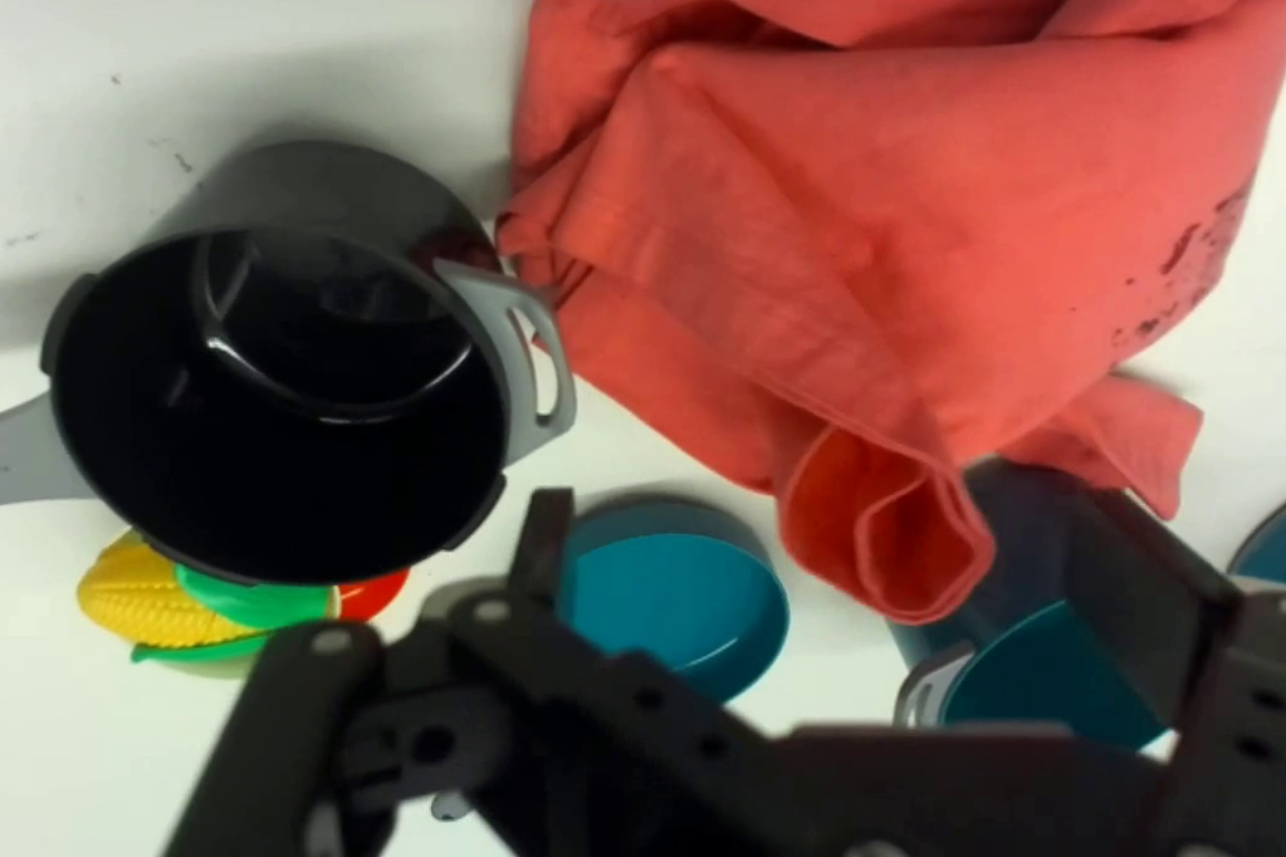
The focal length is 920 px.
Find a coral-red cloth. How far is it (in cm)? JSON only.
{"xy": [886, 161], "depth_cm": 24.9}
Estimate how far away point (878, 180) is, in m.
0.253
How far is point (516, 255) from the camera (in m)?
0.297
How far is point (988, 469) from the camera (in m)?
0.392
